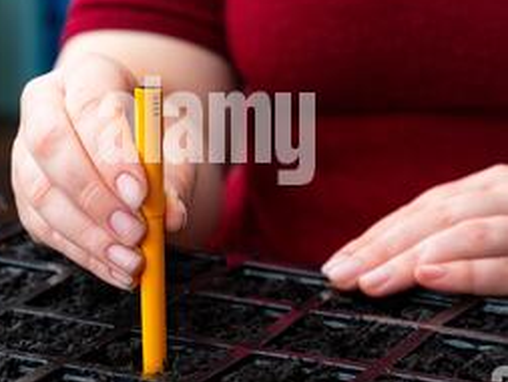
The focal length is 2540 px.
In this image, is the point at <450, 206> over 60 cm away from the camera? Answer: yes
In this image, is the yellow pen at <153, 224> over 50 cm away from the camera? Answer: yes
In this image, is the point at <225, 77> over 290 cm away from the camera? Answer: no
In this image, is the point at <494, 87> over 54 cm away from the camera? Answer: yes
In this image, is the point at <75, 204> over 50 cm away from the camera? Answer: yes
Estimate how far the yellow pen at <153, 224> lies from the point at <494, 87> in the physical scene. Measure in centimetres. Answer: roughly 27.5 cm
